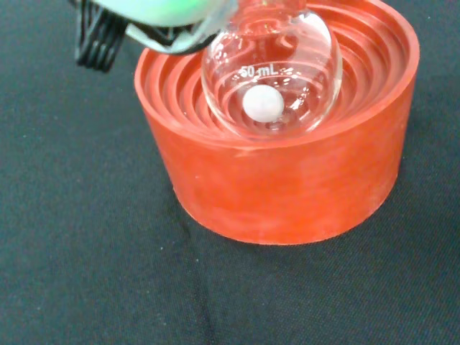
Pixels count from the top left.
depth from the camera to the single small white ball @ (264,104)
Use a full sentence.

The range from the camera to the single small white ball @ (264,104) is 0.141 meters.

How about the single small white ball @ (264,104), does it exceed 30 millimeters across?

no

